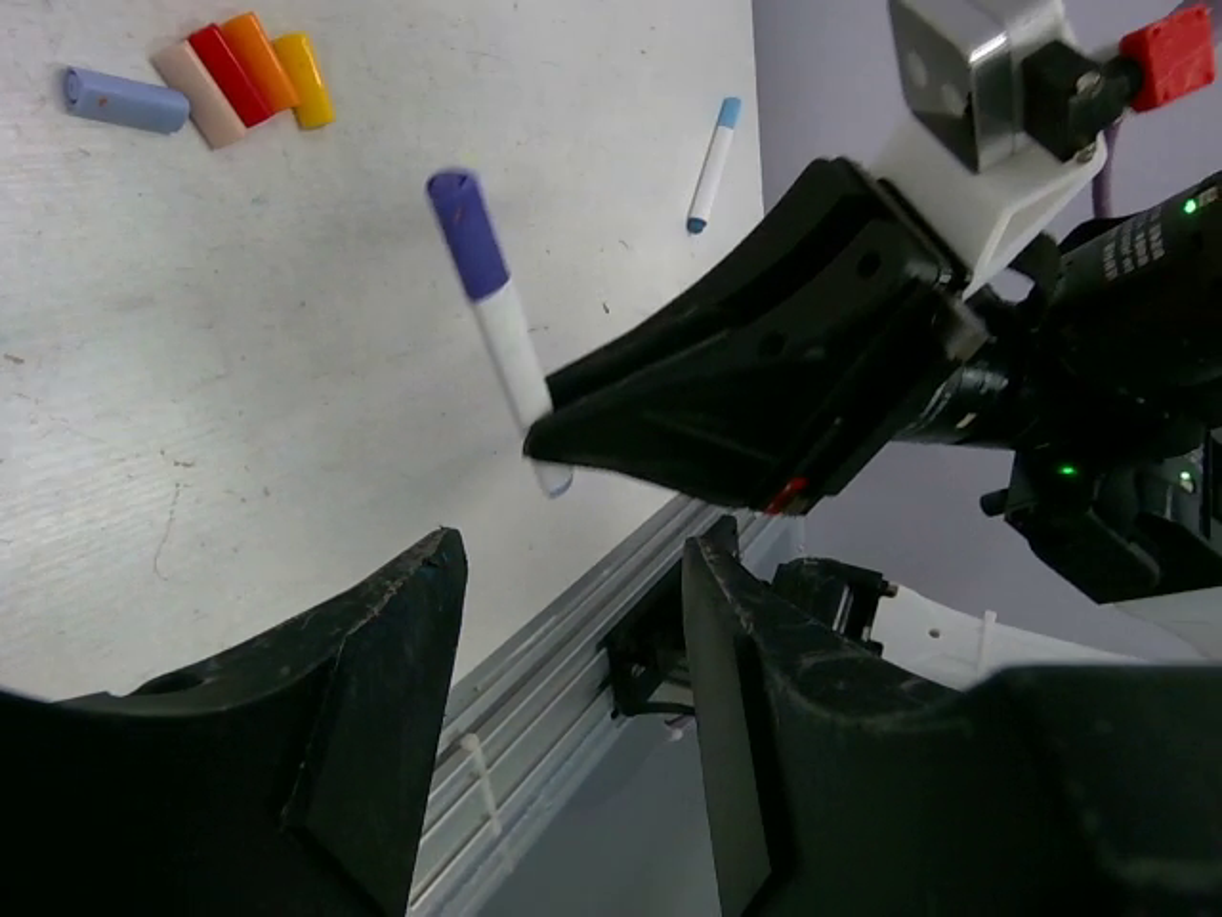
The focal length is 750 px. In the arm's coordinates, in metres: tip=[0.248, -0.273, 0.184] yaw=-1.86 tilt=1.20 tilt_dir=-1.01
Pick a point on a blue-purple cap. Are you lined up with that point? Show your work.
Blue-purple cap: at (455, 195)
Where the gripper would land if lowered straight down: (124, 488)
Offset right in the image ≈ 0.009 m
Offset up in the image ≈ 0.075 m
Image right, in the arm's axes = (cos(yaw), sin(yaw)) = (cos(-1.86), sin(-1.86)) = (-0.285, -0.958)
Image up, in the arm's axes = (-sin(yaw), cos(yaw)) = (0.958, -0.285)
Move = offset right * image right + offset up * image up = 0.009 * (-0.285, -0.958) + 0.075 * (0.958, -0.285) = (0.069, -0.030) m
New position = tip + move = (0.248, -0.273) + (0.069, -0.030) = (0.317, -0.303) m
Length of the move = sqrt(0.069^2 + (-0.030)^2) = 0.075 m
Lined up (within 0.02 m)? 0.075 >= 0.02, so no
